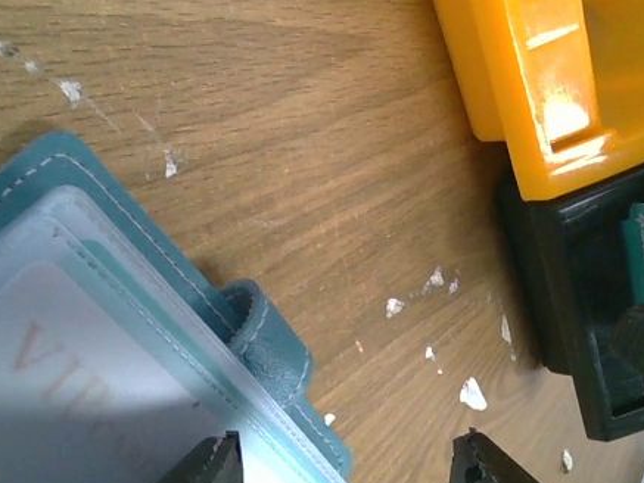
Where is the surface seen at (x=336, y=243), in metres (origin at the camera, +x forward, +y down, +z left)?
(0.146, 0.001, -0.004)

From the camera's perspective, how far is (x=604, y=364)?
209 millimetres

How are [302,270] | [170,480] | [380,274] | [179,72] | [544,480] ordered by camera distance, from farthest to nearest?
[544,480] → [380,274] → [302,270] → [179,72] → [170,480]

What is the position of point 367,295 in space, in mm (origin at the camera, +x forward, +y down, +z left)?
(156, 15, -12)

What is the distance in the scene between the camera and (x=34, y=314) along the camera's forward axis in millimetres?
75

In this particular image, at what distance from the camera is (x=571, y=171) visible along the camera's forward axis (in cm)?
16.5

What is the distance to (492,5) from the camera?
14.5 centimetres

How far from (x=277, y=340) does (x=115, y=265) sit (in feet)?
0.126

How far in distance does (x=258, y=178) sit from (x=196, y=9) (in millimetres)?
35

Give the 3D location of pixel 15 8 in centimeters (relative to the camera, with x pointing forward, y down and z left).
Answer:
(8.9, -3.5, 4.6)

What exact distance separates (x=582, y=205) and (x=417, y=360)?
6.8cm

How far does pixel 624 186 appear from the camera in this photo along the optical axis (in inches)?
6.66

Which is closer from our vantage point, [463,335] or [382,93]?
[382,93]

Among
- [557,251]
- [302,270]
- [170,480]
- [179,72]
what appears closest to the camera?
[170,480]

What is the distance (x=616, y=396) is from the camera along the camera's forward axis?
0.715ft

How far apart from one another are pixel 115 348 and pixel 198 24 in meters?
0.065

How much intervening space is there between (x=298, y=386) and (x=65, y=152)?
0.195 ft

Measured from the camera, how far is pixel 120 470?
0.276 feet

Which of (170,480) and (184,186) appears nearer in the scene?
(170,480)

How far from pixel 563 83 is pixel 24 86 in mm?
131

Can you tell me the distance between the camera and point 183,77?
112 mm

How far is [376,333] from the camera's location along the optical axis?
0.159 metres

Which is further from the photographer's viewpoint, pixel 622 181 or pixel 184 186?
pixel 622 181
